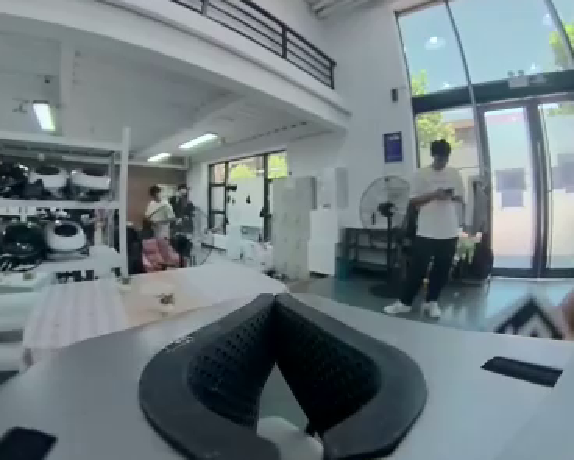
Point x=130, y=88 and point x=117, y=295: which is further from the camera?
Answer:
point x=130, y=88
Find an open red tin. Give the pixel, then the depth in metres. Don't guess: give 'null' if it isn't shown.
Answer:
null
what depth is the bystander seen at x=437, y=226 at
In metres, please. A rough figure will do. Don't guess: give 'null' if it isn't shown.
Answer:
2.2
